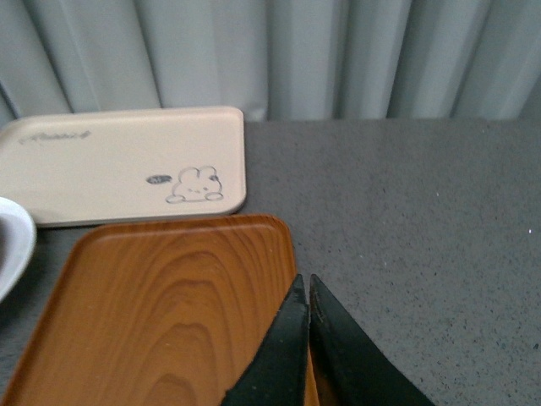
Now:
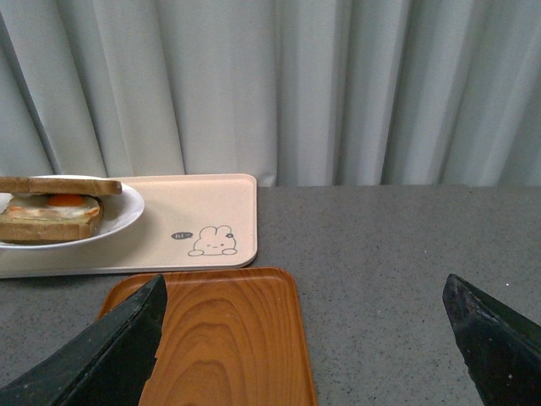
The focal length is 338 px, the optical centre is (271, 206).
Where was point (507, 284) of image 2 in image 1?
[530, 231]
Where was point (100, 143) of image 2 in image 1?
[59, 71]
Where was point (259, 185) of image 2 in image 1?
[248, 120]
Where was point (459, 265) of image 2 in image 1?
[476, 209]
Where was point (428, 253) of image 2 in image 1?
[440, 196]
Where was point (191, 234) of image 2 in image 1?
[169, 178]
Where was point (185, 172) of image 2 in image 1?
[161, 105]
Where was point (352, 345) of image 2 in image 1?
[354, 303]
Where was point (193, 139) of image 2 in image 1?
[170, 65]
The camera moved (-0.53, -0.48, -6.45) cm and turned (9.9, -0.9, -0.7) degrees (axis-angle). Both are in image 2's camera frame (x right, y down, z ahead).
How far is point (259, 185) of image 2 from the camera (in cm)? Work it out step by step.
Match in image 1: (248, 120)
Lens distortion: small
With the camera's turn undone = (248, 120) rotated by (-9.9, 0.9, 0.7) degrees = (255, 180)
Parallax in y = 180 - 185 = -5 px, too small to triangulate
Depth by eye ≈ 66.6 cm
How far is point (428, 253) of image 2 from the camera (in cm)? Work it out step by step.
Match in image 1: (440, 196)
Lens distortion: small
With the camera's turn undone = (440, 196) rotated by (-9.9, 0.9, 0.7) degrees = (448, 257)
Parallax in x = 448 - 428 = 20 px
Pixels from centre = 448 - 271 = 177 px
Depth = (focal length · move right - pixels from centre · move ahead) / parallax = (338 · (-0.53) - 177 · (-6.45)) / 20 = (-179.14 - (-1141.65)) / 20 = 962.51 / 20 = 48.1 cm
